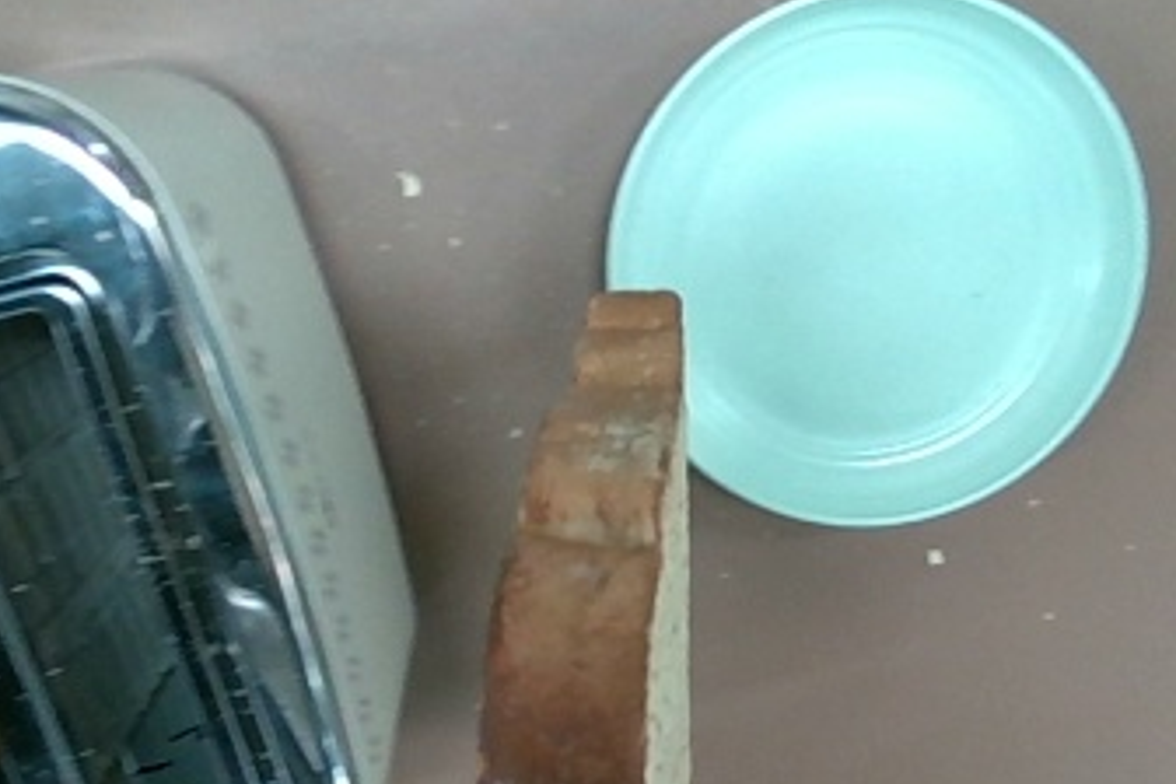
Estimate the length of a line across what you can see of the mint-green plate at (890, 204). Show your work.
True size: about 19.7 cm
Edges: (777, 11), (1000, 486)
Size in pixels = sqrt((1000 - 777)^2 + (486 - 11)^2) = 525 px
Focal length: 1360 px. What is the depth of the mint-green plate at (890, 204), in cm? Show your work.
Depth = focal length * true size / size in pixels = 1360 * 19.7 / 525 = 51.0 cm
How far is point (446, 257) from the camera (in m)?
0.50
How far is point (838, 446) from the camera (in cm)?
52.8
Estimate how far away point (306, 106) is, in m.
0.48
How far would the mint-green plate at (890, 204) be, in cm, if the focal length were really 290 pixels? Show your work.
Depth = focal length * true size / size in pixels = 290 * 19.7 / 525 = 10.9 cm
